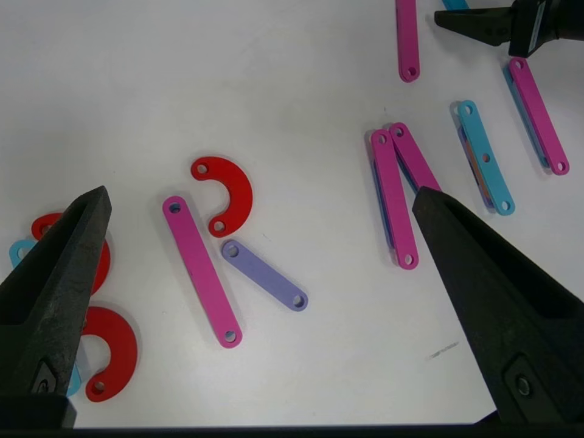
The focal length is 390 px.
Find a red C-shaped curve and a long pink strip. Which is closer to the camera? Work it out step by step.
Red C-shaped curve: at (107, 326), depth ≈ 30.2 cm
Long pink strip: at (388, 175), depth ≈ 35.7 cm
Comparison: 30.2 < 35.7
Closer to the camera: red C-shaped curve
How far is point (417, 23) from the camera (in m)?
0.393
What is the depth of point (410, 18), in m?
0.385
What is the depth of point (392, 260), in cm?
36.0
